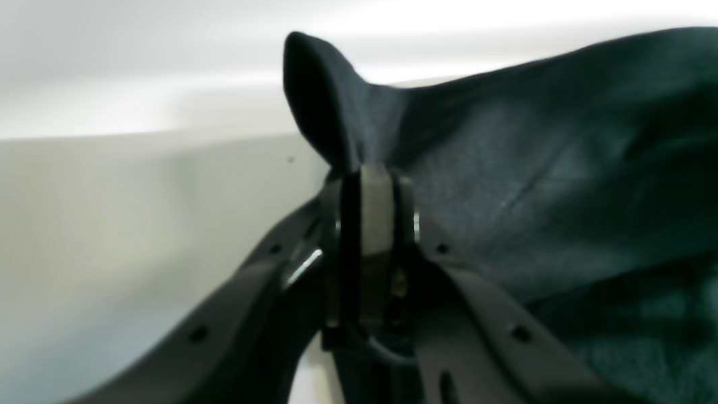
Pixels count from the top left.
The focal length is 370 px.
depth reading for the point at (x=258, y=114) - 18.4 cm
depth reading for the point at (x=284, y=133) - 18.1 cm
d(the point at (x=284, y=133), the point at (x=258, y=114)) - 1.7 cm
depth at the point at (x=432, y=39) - 18.7 cm
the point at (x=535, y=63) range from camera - 18.0 cm
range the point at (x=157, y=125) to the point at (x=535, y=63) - 18.8 cm
